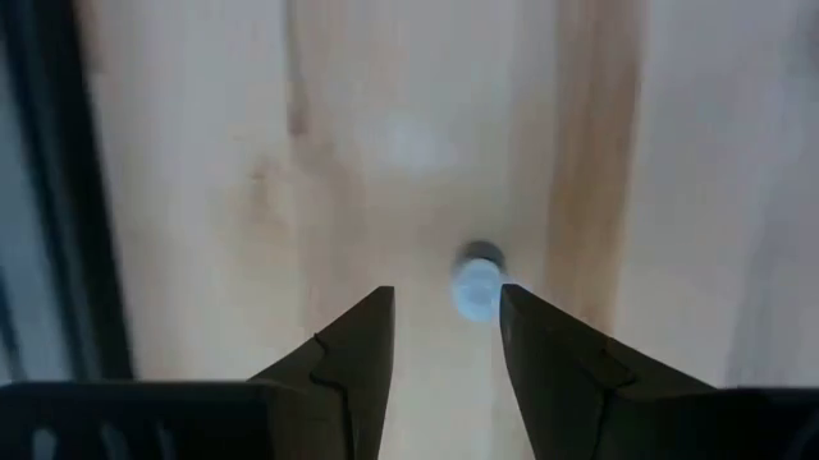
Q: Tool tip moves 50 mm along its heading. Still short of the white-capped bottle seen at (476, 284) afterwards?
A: nope
